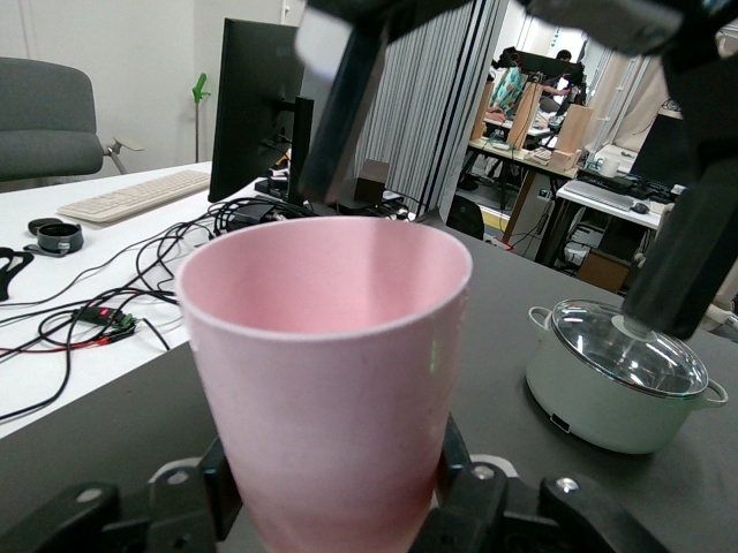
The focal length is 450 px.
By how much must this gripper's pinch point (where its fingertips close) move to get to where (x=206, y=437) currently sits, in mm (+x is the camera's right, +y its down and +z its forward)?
(-201, 137, 403)

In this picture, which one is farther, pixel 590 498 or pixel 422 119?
pixel 422 119

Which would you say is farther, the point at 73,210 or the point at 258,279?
the point at 73,210

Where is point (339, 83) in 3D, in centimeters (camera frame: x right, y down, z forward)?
(-1.0, -5.8, 13.1)

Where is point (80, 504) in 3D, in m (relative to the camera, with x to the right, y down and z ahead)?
(-0.068, 0.052, 0.103)

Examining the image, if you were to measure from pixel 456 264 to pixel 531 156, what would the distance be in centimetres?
267.0

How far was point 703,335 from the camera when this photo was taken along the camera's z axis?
1091 mm

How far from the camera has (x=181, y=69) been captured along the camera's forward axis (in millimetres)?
2352

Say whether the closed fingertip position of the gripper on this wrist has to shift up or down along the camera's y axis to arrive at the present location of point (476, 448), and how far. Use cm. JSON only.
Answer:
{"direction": "down", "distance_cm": 17.8}

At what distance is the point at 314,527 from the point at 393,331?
6.0 centimetres

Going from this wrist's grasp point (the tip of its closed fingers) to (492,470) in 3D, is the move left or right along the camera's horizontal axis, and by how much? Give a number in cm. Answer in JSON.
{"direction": "right", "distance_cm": 4.1}

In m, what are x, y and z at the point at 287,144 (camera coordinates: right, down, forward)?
(-0.222, -0.357, 1.164)

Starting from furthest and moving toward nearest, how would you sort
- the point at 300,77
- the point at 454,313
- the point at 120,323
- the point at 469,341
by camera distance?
the point at 300,77
the point at 469,341
the point at 120,323
the point at 454,313

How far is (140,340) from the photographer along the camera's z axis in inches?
27.47

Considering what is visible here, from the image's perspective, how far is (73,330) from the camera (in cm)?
68.8

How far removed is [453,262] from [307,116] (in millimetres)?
974

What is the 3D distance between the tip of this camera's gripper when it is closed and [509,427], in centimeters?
59.2

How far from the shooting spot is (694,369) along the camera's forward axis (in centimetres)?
67.8

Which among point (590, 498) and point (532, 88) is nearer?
point (590, 498)

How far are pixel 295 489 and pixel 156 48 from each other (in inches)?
104.03

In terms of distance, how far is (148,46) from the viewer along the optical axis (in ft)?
7.102

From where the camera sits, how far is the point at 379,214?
1.267 metres

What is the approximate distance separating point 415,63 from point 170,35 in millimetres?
1253

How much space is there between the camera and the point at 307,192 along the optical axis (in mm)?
145

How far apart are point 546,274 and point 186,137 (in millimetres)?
2162

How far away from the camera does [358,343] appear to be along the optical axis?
7.9 centimetres

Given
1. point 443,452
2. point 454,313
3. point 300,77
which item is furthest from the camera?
point 300,77
